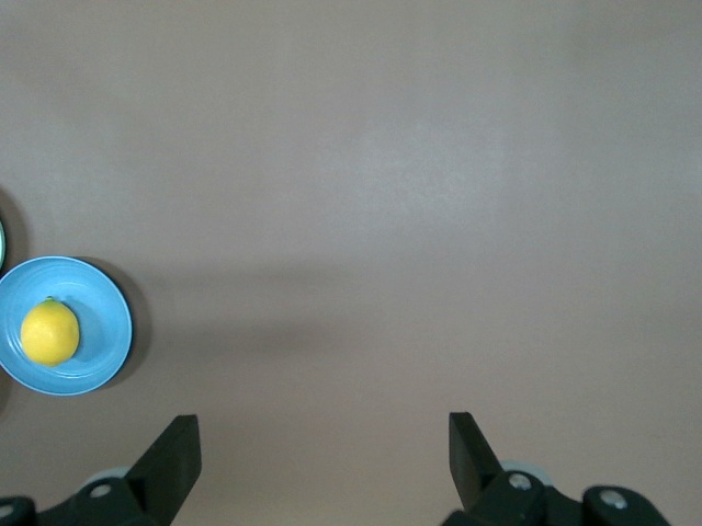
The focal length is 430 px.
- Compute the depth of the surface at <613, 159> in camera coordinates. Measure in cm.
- 58.9 centimeters.
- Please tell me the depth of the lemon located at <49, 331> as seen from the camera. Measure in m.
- 0.546 meters.
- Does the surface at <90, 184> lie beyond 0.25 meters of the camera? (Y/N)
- Y.
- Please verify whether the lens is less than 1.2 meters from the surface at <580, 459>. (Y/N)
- Y.
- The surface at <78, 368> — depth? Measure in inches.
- 23.5 inches.
